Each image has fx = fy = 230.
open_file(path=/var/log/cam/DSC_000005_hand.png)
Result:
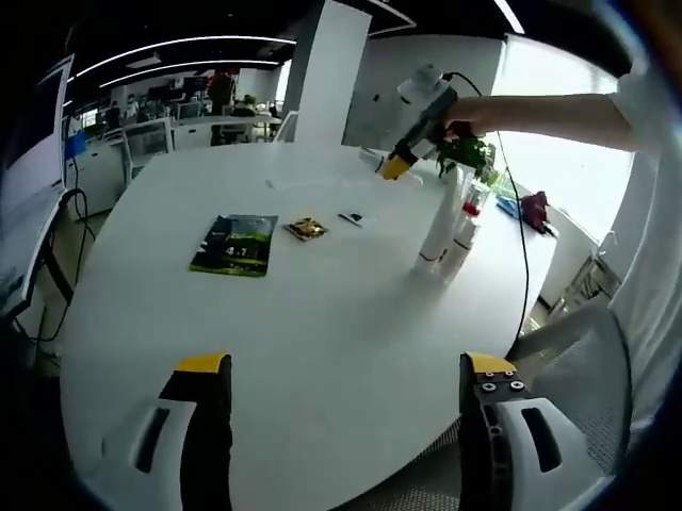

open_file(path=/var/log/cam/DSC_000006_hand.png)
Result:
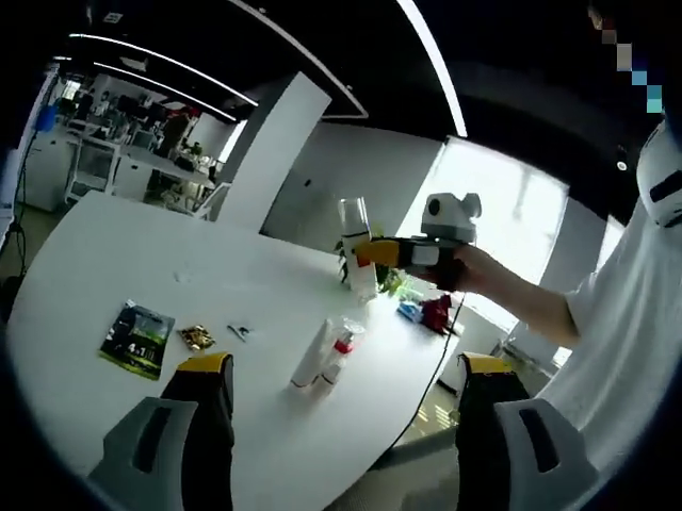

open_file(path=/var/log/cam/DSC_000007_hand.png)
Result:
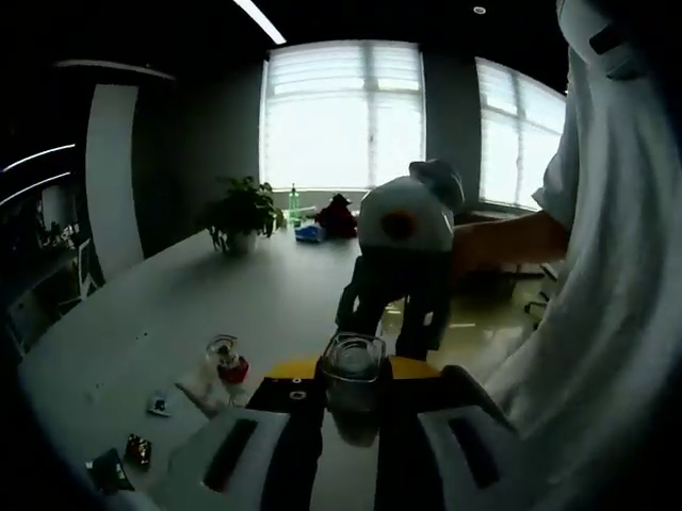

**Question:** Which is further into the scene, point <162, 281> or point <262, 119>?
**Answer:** point <262, 119>

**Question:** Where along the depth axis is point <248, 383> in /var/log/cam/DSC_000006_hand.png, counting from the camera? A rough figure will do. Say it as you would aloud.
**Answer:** thirteen inches

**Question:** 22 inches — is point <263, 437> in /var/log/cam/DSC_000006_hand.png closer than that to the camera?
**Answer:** yes

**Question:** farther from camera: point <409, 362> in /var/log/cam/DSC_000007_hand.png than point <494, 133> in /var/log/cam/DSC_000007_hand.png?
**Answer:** no

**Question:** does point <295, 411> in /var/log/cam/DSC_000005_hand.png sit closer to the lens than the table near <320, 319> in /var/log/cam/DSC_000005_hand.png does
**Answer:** yes

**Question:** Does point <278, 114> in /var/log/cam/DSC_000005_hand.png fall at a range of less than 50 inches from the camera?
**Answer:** no

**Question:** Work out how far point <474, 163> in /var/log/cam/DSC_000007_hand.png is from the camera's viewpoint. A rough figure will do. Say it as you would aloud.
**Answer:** seventy-seven inches

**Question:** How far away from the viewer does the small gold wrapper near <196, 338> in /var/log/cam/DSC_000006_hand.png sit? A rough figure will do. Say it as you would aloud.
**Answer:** fourteen inches

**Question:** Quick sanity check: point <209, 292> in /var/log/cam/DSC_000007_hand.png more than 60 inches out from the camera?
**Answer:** no

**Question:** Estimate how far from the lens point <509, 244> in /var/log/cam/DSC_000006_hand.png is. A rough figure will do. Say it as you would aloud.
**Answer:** seventy-seven inches

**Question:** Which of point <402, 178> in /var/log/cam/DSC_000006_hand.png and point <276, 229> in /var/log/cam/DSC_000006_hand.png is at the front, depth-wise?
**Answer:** point <402, 178> in /var/log/cam/DSC_000006_hand.png

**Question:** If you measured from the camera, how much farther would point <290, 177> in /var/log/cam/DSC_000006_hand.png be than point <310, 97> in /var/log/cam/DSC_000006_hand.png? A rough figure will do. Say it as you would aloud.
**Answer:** forty-nine inches

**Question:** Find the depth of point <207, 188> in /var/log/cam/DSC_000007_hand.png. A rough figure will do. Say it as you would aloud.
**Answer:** ninety-one inches

